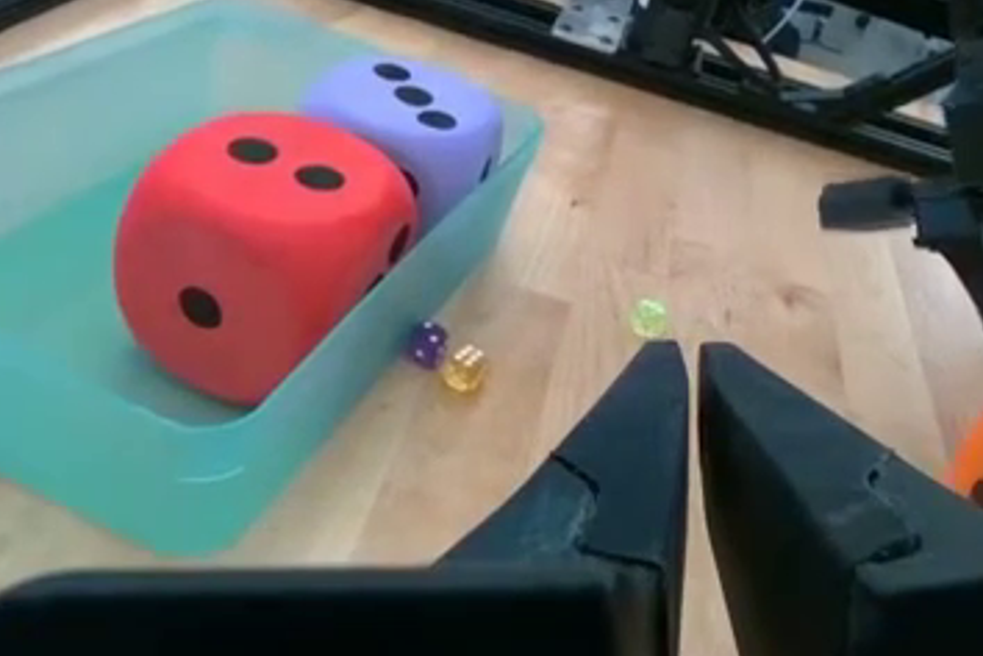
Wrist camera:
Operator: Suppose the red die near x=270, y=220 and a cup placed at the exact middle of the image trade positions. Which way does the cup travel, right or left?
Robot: left
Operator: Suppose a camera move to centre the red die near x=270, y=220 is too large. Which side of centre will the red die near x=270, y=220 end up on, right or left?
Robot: right
